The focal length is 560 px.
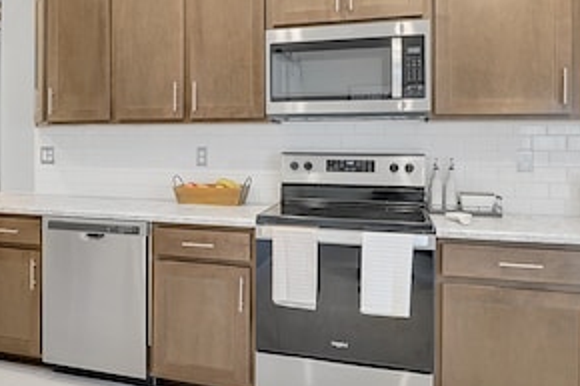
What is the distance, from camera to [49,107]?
3.25m

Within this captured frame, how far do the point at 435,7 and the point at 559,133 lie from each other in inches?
35.6

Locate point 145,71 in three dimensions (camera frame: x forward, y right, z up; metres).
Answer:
(3.07, -0.84, 0.71)

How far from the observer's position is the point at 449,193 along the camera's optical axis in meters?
3.03

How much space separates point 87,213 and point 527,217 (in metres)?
2.20

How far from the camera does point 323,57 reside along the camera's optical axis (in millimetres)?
2761

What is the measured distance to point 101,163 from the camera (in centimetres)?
353

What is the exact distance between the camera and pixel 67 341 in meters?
2.92

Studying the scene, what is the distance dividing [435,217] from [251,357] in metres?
1.11

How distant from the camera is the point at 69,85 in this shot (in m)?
3.19

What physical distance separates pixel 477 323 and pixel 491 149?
0.96 m

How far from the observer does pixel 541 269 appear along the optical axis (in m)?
2.48

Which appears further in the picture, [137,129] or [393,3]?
[137,129]

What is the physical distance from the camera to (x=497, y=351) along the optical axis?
254 cm

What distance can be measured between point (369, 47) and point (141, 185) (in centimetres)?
167

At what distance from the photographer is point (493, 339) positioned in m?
2.53

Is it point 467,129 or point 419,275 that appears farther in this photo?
point 467,129

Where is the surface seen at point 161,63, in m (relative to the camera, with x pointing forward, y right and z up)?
(3.05, -0.74, 0.75)

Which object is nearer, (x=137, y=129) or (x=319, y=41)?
(x=319, y=41)

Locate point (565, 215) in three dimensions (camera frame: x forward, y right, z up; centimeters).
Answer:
(302, 133, -9)

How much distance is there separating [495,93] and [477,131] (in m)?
0.34
